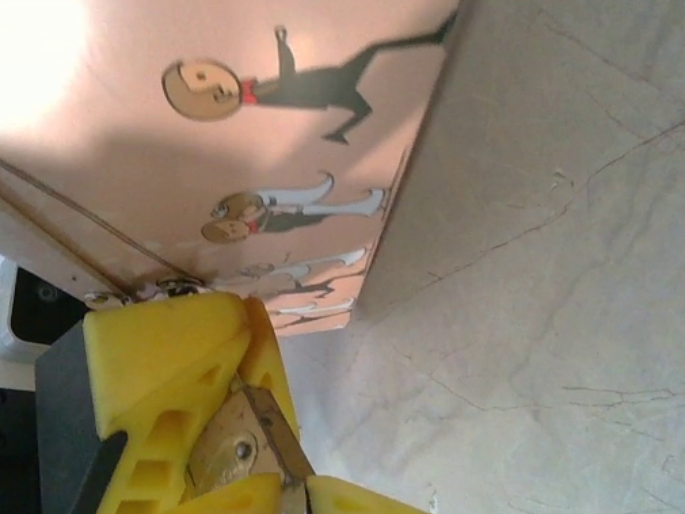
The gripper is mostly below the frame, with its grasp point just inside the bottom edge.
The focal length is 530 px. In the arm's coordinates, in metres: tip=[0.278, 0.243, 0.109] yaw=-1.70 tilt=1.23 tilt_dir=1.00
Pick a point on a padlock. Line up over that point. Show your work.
Padlock: at (242, 445)
Where the gripper would land: (665, 434)
Error right in the picture: about -0.021 m
Error up in the picture: about 0.004 m
Picture right, in the arm's axes = (cos(yaw), sin(yaw)) = (cos(-1.70), sin(-1.70)) = (-0.129, -0.992)
Picture up, in the arm's axes = (-sin(yaw), cos(yaw)) = (0.992, -0.129)
Move = error right * picture right + error up * picture up = -0.021 * (-0.129, -0.992) + 0.004 * (0.992, -0.129) = (0.007, 0.020) m
Goal = tip + move = (0.278, 0.243) + (0.007, 0.020) = (0.285, 0.263) m
Distance to move = sqrt(0.007^2 + 0.020^2) = 0.021 m
Lined up already (within 0.02 m)? 0.021 >= 0.02, so no
